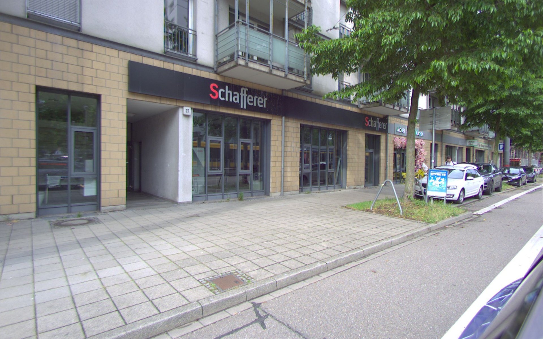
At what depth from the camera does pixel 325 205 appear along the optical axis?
9.15 meters

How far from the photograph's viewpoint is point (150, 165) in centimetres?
1084

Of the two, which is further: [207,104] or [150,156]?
[150,156]

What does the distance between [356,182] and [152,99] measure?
10.9m

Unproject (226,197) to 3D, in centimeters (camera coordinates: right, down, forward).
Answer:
(-149, 110, 1012)

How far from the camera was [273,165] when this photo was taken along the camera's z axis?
11211 mm

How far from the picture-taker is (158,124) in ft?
33.2

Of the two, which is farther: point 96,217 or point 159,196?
point 159,196

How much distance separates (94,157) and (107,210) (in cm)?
142

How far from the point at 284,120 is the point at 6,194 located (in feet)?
28.1

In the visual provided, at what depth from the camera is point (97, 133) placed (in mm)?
7537

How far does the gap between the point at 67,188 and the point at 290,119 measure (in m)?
8.14

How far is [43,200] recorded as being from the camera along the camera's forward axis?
7016 mm

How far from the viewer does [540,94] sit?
16.4 metres

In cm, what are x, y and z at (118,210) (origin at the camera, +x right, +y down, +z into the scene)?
(-400, 113, 752)

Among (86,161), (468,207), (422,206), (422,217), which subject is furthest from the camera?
(468,207)

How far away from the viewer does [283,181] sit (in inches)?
448

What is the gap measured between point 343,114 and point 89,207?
1115 cm

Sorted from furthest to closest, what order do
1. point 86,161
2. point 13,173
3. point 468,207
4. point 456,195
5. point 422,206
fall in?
point 456,195 → point 468,207 → point 422,206 → point 86,161 → point 13,173

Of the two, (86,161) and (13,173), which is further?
(86,161)

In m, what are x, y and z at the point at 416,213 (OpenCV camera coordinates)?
(4.27, 1.30, 8.06)

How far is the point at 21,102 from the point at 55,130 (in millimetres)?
3177

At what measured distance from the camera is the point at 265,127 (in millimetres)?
11361
